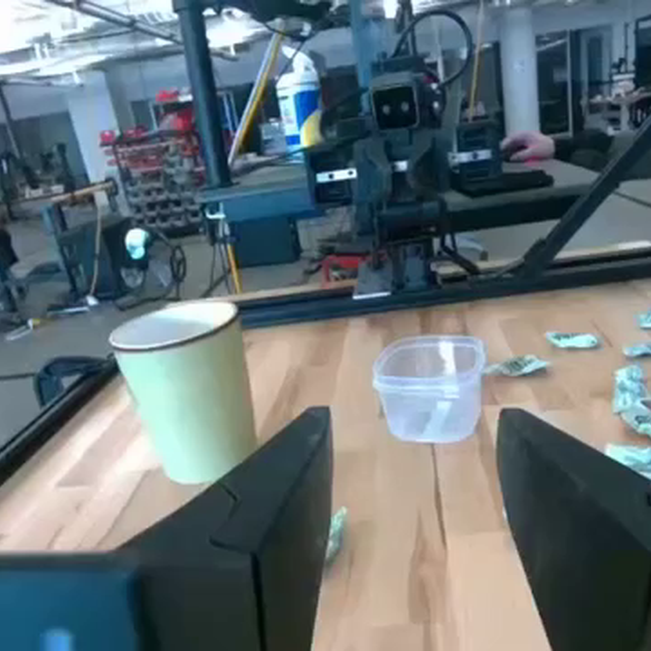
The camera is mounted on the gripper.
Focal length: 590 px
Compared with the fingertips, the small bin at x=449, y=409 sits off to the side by 51mm right.
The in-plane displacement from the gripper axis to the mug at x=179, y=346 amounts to 134mm left and 88mm down.
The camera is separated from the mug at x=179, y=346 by 391mm.
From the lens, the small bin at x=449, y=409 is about 424mm away.
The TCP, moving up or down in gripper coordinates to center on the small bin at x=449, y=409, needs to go 143mm down.
